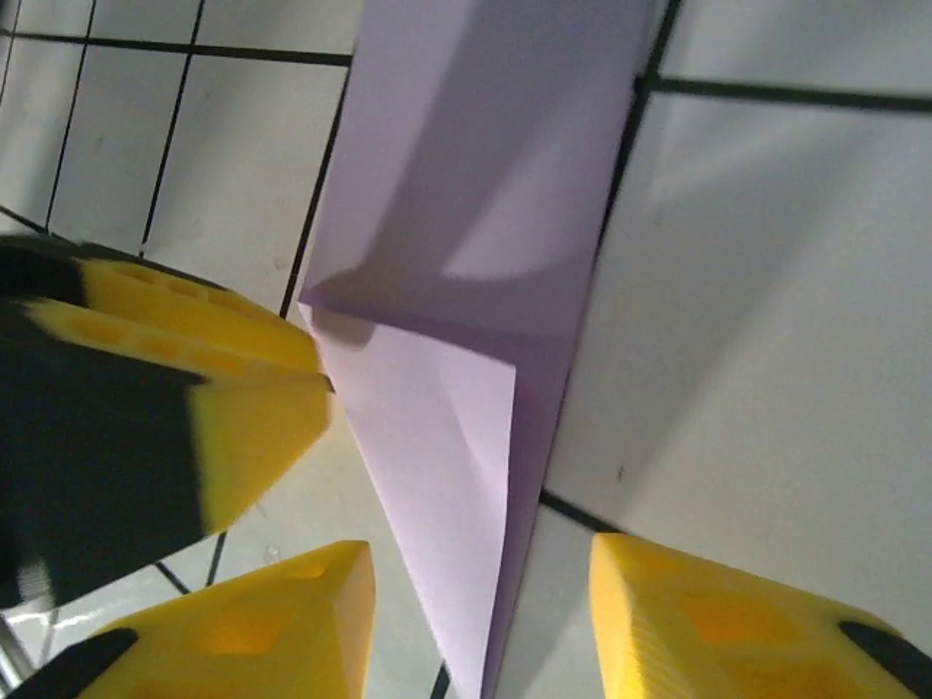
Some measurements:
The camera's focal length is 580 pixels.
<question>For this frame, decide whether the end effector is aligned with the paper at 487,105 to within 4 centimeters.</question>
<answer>no</answer>
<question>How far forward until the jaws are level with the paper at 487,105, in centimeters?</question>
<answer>10.3</answer>
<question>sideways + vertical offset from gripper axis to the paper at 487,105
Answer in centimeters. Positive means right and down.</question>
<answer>0.3, -6.4</answer>
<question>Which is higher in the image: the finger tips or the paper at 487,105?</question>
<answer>the paper at 487,105</answer>
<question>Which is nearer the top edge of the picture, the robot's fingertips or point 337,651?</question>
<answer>the robot's fingertips</answer>
